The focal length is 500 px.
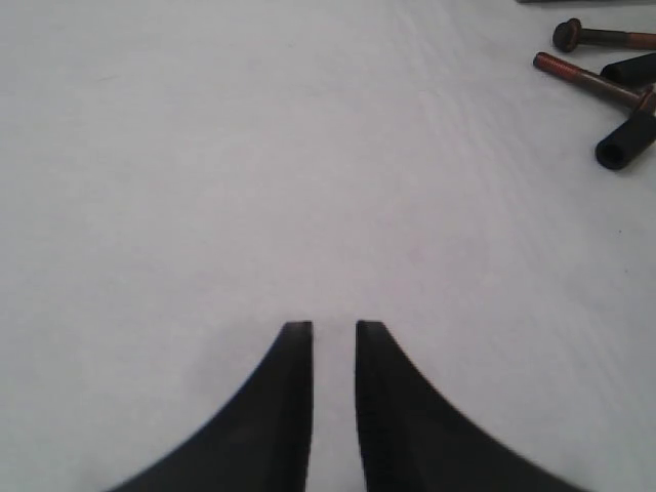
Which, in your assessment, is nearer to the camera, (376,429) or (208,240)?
(376,429)

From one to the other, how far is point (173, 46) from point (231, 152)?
9.7 centimetres

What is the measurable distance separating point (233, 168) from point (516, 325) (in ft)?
0.485

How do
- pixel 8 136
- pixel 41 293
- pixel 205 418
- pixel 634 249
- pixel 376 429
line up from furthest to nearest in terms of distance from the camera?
pixel 8 136, pixel 634 249, pixel 41 293, pixel 205 418, pixel 376 429

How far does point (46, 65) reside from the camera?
292 mm

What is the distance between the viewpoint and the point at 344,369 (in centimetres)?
19.1

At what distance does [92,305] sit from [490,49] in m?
0.269

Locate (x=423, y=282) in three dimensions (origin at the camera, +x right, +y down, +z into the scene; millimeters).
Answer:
(40, 25, 215)

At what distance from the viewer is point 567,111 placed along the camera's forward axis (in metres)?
0.287

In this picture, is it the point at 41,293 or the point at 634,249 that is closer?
the point at 41,293

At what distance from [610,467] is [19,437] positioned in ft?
0.657

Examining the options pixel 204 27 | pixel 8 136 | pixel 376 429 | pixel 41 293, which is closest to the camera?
pixel 376 429

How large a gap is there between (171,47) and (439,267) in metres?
0.209

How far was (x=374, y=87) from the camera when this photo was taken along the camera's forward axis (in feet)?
0.963

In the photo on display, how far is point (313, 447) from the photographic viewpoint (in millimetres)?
174

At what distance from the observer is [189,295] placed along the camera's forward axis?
20.7cm

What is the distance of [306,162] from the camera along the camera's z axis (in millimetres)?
256

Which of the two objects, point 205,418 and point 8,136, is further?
point 8,136

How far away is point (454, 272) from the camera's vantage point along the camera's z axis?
0.219 metres

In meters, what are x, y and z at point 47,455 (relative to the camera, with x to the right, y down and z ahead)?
(-0.093, 0.077, 0.169)

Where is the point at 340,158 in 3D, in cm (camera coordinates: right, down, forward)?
(0.6, -3.4, 25.8)

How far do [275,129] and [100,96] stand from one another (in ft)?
0.321

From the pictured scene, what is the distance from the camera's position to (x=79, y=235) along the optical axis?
0.732 ft
